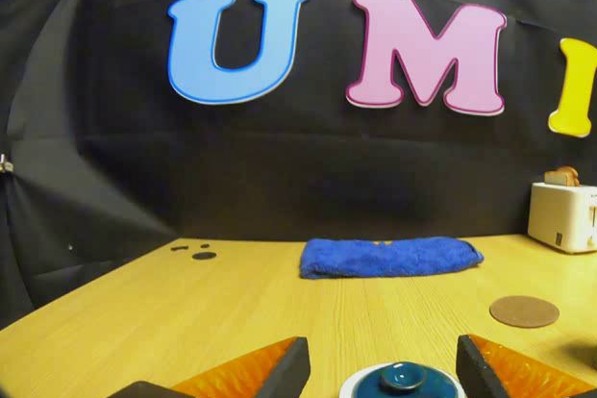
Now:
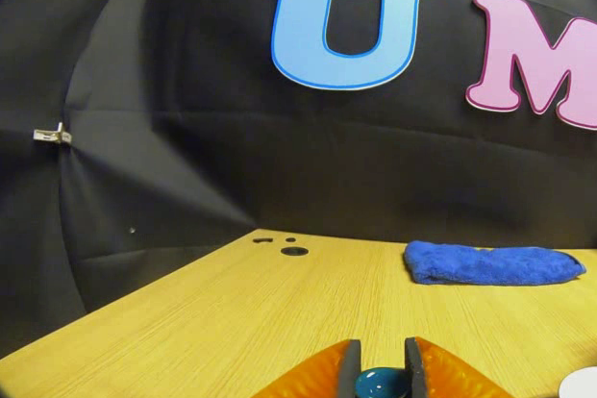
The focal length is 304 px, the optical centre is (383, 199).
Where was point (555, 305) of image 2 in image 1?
[437, 295]
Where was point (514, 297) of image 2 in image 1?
[397, 288]
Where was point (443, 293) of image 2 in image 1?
[325, 287]
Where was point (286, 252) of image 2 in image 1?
[197, 257]
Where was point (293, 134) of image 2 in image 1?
[192, 147]
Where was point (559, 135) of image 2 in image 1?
[452, 124]
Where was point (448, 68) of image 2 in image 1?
[332, 71]
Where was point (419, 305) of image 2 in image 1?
[296, 299]
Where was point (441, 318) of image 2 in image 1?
[311, 311]
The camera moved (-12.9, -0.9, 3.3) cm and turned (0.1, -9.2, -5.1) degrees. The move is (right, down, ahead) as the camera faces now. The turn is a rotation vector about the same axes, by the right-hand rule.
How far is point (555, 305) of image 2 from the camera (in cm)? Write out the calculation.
In image 1: (437, 295)
Lens distortion: too large to triangulate
Depth ≈ 39.8 cm
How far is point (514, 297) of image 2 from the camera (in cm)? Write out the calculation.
In image 1: (397, 288)
Lens distortion: too large to triangulate
Depth ≈ 43.7 cm
